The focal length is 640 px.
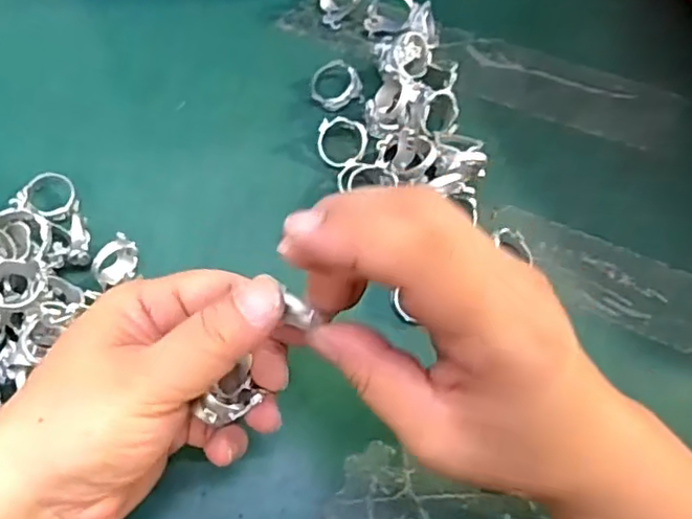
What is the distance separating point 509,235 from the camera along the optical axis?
34.6 centimetres

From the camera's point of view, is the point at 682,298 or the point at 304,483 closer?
the point at 304,483

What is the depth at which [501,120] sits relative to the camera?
0.378 m

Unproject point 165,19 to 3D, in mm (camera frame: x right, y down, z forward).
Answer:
(-109, -140, 377)

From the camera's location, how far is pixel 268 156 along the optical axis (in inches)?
13.99

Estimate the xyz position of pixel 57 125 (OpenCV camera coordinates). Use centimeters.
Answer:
(-15.9, -7.3, 33.6)

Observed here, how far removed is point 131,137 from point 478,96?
19.4 cm

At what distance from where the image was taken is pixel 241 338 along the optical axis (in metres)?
0.202

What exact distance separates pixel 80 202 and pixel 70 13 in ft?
0.422

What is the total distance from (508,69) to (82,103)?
24.2cm

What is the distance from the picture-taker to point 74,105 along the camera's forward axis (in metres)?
0.343

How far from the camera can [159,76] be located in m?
0.359

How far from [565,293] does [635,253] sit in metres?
0.046

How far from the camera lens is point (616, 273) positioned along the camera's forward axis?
0.354m

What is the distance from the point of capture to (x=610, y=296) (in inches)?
13.72

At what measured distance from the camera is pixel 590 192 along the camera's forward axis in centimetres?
36.7

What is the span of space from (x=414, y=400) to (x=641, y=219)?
218 mm

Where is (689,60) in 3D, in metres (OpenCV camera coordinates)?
(0.191, -0.112, 0.416)

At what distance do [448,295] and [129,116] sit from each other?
0.244 metres
